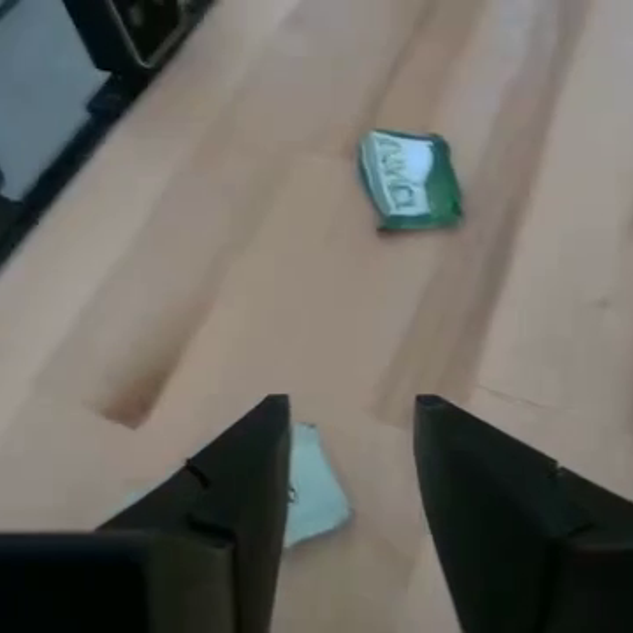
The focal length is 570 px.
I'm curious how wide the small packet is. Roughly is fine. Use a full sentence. The true width of the small packet is 3 centimetres.
